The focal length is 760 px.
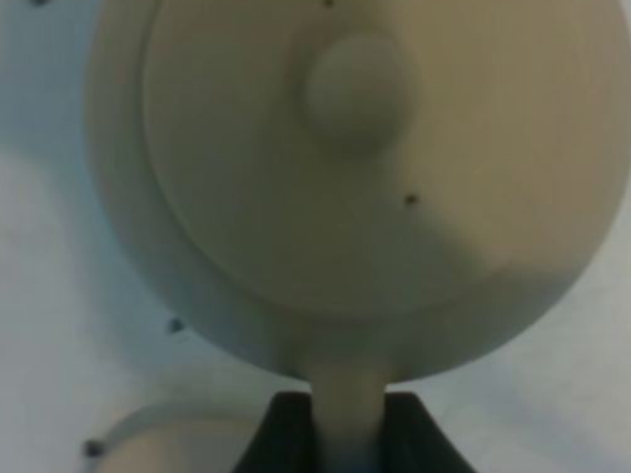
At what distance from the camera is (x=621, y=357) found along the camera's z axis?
23.9 cm

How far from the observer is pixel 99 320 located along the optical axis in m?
0.265

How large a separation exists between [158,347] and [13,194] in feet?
0.232

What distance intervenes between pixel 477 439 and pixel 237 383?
0.082m

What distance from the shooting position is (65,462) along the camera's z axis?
287mm

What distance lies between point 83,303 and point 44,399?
0.044 metres

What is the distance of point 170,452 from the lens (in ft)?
0.866

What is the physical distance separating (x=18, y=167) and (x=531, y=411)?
0.611 ft

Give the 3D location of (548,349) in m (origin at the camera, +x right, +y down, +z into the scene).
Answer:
(0.072, 0.035, 0.237)

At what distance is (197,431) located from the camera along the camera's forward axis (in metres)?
0.262

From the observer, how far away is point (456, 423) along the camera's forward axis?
0.822 feet

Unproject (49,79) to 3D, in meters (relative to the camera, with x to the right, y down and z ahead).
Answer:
(-0.083, -0.049, 0.237)

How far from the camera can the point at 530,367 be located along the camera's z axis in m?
0.244

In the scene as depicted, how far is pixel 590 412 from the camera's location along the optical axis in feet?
0.810

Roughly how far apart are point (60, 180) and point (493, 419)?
0.526ft

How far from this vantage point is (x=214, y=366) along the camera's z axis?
0.258m

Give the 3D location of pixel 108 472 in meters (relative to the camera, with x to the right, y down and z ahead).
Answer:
(-0.073, 0.083, 0.272)

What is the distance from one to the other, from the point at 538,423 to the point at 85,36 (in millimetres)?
188
